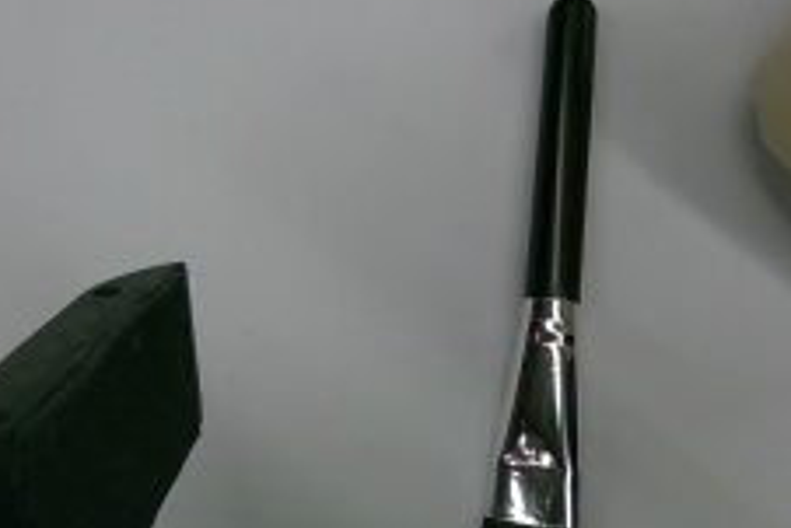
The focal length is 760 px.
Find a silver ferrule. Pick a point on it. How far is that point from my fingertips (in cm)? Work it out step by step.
Where the fingertips would meet: at (503, 295), depth ≈ 11.2 cm
Silver ferrule: at (533, 491), depth ≈ 15.0 cm
Forward = object depth - fingertip depth = 15.0 - 11.2 = 3.8 cm
Right of the fingertips ≈ 0.9 cm
Down from the fingertips ≈ 4.1 cm
Straight-line distance = √(forward² + right² + down²) = √(3.8² + 0.9² + 4.1²) = 5.7 cm
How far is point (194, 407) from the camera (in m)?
0.095
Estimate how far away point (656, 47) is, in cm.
18.3
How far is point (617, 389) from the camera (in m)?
0.162
